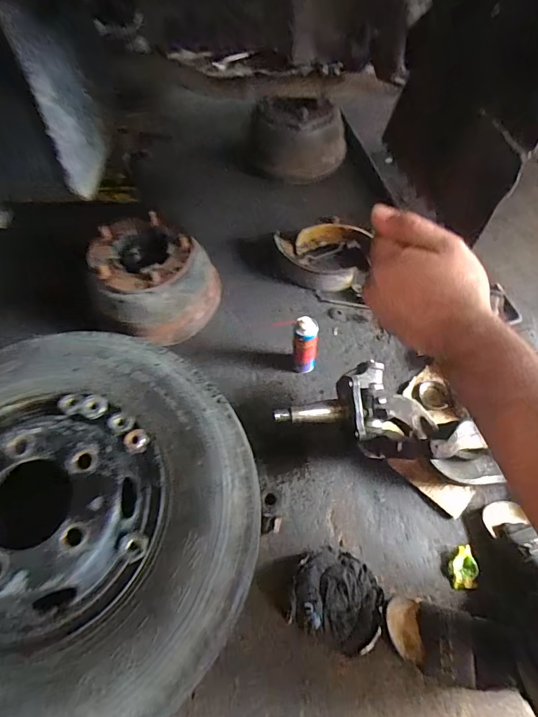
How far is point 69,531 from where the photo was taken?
659mm

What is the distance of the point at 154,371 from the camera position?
84.1 cm

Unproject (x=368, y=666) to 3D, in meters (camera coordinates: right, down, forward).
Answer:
(0.175, 0.542, 0.751)

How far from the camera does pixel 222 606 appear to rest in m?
0.650

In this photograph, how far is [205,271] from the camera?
1.092m

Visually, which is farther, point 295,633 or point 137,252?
point 137,252

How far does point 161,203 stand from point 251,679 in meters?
1.278

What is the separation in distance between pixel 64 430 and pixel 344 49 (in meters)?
1.080

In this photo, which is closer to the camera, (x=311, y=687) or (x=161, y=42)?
(x=311, y=687)

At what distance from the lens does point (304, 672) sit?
74.4 centimetres

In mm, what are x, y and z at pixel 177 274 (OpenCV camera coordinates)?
(-212, -193, 988)

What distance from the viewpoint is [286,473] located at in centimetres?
93.8

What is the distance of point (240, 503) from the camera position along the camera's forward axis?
2.344ft

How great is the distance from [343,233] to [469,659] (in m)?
1.020

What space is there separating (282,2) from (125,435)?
41.55 inches

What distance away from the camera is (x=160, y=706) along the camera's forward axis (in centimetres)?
59.6

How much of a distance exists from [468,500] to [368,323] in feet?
1.600

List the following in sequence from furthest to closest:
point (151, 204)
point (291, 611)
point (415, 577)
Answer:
1. point (151, 204)
2. point (415, 577)
3. point (291, 611)

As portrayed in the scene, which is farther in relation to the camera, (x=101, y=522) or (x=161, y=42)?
(x=161, y=42)

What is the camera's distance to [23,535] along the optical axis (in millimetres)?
737

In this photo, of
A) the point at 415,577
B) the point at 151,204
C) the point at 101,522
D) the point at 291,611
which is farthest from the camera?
the point at 151,204

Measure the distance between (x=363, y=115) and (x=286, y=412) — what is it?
3.978 feet

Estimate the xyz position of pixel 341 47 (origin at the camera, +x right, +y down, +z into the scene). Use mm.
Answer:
(176, -750, 1037)
